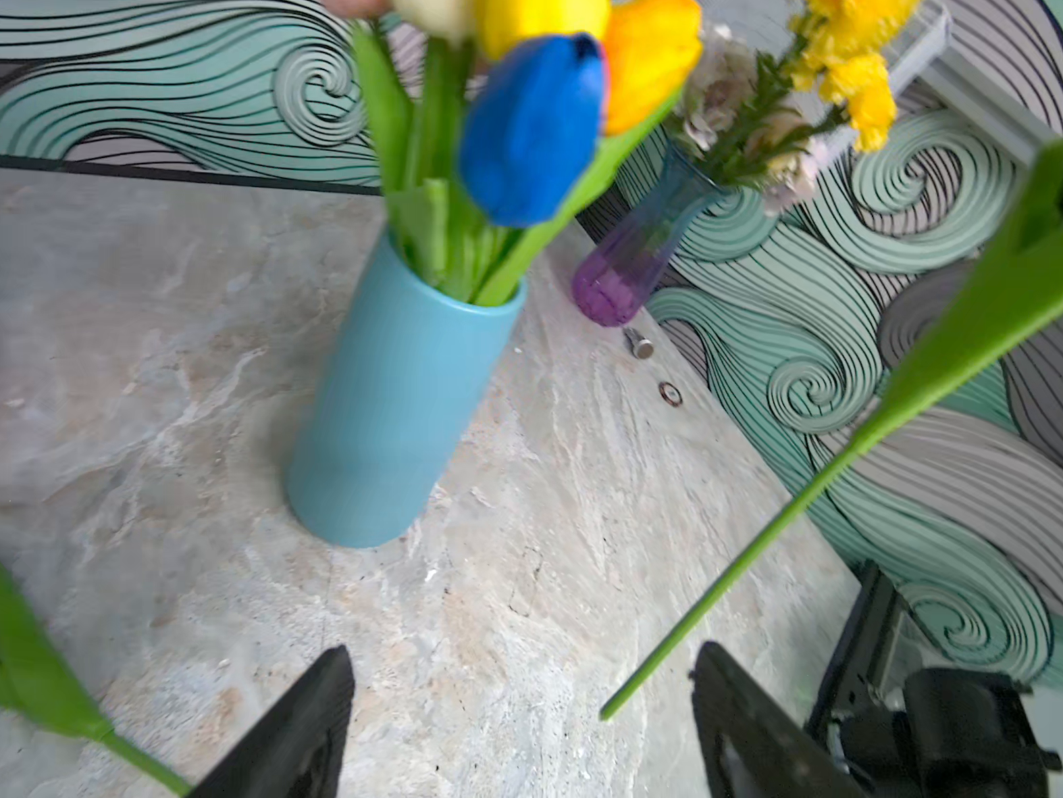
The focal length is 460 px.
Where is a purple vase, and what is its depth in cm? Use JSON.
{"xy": [614, 284], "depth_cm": 63.1}
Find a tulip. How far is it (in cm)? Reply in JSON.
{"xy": [537, 109], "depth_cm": 10.2}
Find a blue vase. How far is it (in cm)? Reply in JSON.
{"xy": [420, 346], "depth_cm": 20.4}
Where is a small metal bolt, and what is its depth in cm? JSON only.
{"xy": [641, 348], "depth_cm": 66.0}
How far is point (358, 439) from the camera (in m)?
0.252
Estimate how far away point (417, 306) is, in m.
0.192
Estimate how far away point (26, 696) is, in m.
0.217
